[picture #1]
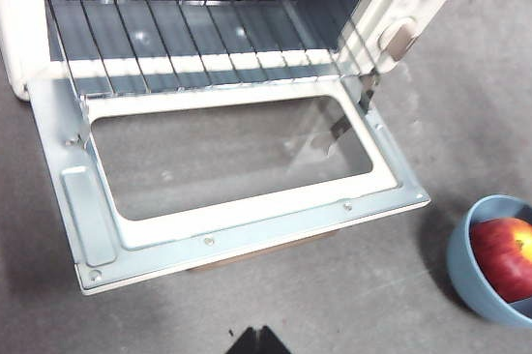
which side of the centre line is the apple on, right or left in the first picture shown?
Right.
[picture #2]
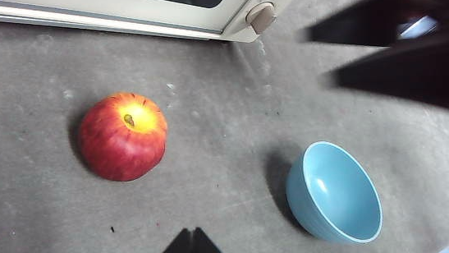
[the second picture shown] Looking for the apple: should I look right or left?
Left.
